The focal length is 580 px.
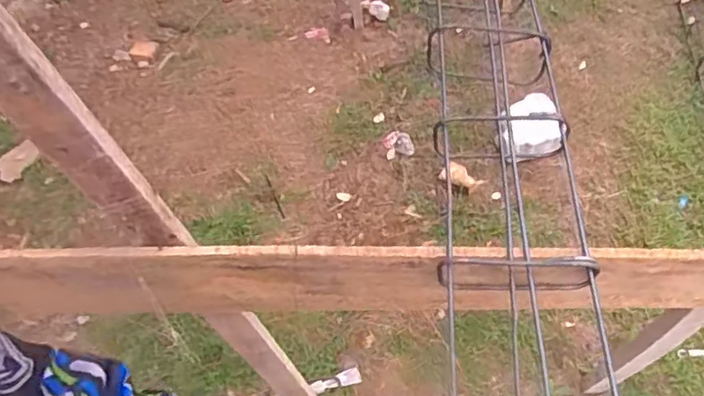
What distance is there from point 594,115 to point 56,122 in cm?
167.8

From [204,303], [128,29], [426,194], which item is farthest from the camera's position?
[128,29]

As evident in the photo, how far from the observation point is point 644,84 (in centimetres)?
191.8

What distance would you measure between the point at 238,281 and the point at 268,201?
1024 millimetres

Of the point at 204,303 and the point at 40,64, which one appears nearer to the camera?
the point at 40,64

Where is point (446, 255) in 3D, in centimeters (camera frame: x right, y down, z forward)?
(11.6, 7.0, 68.7)

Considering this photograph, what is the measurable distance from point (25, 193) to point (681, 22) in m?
2.278

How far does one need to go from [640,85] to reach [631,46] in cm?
20.5

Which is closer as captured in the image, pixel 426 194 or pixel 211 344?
pixel 211 344

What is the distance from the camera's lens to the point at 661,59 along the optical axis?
6.459ft

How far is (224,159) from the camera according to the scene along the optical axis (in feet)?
6.059

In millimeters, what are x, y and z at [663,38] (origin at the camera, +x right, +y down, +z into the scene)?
(1136, -581, 2027)

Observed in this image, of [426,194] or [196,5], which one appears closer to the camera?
[426,194]

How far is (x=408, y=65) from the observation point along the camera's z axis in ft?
6.831

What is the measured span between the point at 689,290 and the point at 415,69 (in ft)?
4.862

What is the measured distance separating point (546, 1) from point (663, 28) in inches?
17.38

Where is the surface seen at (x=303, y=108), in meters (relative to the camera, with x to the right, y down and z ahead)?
(-0.156, -0.297, 2.014)

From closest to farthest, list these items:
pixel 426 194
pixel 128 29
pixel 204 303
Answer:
pixel 204 303 → pixel 426 194 → pixel 128 29

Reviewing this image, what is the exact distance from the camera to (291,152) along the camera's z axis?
76.01 inches

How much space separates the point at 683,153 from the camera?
5.667ft

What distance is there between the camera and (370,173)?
72.25 inches

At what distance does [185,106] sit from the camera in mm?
2020

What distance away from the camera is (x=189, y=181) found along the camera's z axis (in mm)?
1840
